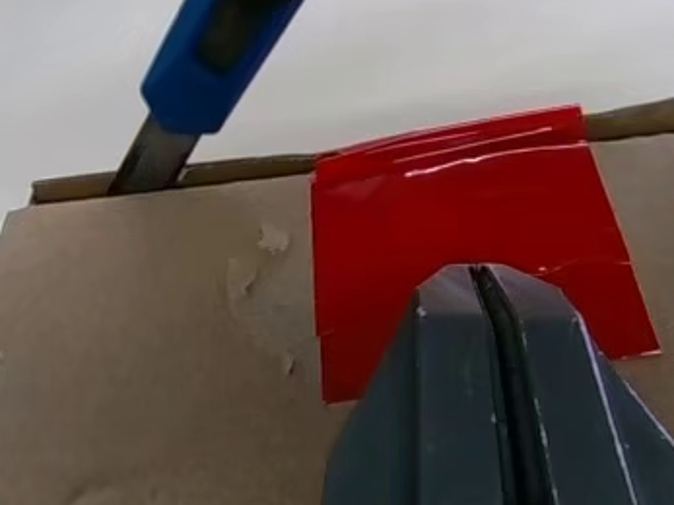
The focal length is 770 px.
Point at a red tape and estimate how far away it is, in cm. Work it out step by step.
Location: (467, 234)
Edge pixels: (313, 276), (618, 228)
Size in the image = √((618 - 313)² + (276 - 228)²) = 309 px
Real size ≈ 4.6 cm
Depth = focal length × real size / size in the image = 770 × 4.6 / 309 = 11.5 cm
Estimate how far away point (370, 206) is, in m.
0.120
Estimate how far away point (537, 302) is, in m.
0.078
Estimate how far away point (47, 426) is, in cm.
10.0
